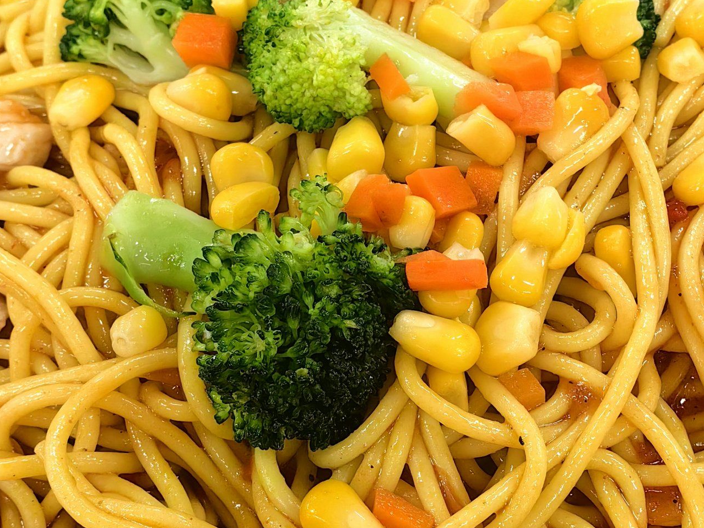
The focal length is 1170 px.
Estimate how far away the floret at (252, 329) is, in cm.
17.8
